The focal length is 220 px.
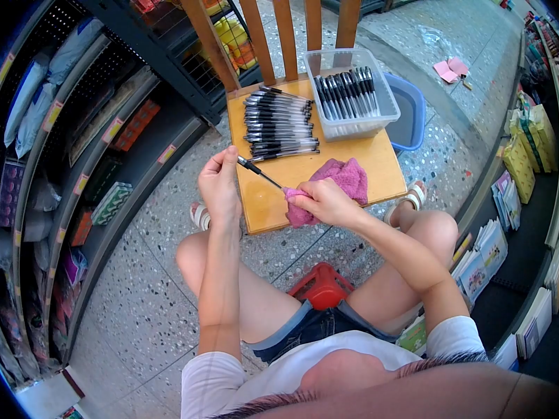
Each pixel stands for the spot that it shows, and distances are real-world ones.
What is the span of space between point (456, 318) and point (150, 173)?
3.436ft

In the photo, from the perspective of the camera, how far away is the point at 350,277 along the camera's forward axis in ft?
2.630

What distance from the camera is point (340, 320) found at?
1.509ft

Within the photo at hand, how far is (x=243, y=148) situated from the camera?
468 mm

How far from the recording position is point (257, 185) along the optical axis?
0.589 meters

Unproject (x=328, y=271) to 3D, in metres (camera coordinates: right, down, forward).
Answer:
(0.176, 0.226, 0.749)

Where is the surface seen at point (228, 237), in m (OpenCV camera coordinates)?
(-0.080, 0.044, 0.331)

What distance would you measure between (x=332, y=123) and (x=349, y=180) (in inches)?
5.02

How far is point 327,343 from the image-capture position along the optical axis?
324mm

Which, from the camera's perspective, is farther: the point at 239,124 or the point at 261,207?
the point at 261,207

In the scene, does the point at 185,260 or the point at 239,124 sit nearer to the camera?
the point at 185,260

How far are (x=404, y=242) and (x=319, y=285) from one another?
15.91 inches

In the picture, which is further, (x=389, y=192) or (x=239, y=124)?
(x=239, y=124)

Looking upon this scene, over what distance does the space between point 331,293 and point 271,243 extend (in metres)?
0.323

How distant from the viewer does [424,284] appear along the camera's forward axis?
11.74 inches

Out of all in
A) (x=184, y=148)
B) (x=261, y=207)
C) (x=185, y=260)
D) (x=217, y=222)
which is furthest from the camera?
(x=184, y=148)

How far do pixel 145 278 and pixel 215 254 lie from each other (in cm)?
84.4

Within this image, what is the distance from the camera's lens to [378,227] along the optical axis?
315mm

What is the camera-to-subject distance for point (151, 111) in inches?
29.67

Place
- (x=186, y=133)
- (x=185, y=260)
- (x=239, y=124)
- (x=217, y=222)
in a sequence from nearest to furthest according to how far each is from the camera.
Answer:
(x=217, y=222) → (x=185, y=260) → (x=239, y=124) → (x=186, y=133)

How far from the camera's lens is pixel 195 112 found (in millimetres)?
751

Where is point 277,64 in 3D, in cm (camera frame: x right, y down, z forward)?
(-0.9, -41.1, 50.8)

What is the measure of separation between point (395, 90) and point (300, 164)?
0.745 m
